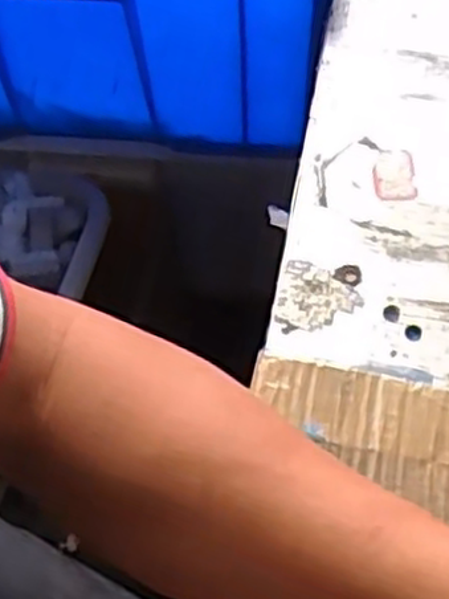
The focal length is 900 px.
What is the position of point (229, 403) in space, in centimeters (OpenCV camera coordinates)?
(0.2, 4.3, 39.7)

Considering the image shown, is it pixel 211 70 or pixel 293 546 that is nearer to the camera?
pixel 293 546

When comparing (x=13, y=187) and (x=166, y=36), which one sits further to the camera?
(x=13, y=187)

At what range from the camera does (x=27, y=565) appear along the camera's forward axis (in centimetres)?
49.5

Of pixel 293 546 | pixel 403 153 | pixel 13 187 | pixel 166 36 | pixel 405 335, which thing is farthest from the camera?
pixel 13 187

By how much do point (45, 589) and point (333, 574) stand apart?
0.19 m

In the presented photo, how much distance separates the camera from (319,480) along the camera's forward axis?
37.7cm

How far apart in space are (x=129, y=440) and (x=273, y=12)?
36.6cm

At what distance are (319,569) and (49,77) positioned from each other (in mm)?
486

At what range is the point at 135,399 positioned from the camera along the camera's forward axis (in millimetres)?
385

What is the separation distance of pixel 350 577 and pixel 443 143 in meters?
0.27

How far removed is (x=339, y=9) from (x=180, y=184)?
0.24m

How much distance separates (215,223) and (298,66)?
17.5 centimetres

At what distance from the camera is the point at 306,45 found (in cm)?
64.9

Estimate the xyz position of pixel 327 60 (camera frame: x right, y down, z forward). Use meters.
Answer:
(0.068, -0.155, 0.576)

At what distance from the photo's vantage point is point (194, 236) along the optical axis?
799 millimetres

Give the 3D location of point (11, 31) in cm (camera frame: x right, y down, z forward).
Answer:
(-16.3, -20.4, 66.3)

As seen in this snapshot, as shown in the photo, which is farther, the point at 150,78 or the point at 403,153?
the point at 150,78

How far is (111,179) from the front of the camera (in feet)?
2.60

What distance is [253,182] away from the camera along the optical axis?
773mm

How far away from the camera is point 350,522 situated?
36.6 centimetres

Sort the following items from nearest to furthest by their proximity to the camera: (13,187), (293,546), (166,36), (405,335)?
(293,546) → (405,335) → (166,36) → (13,187)

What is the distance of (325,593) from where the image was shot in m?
0.36
